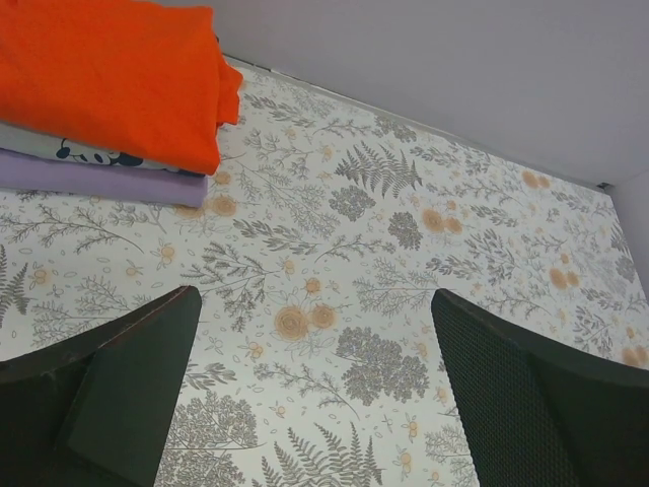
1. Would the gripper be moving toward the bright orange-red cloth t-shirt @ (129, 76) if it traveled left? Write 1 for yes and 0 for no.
1
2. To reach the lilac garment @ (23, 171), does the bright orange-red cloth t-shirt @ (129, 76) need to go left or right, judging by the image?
left
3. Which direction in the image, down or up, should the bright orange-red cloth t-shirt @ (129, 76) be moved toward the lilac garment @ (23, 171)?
down
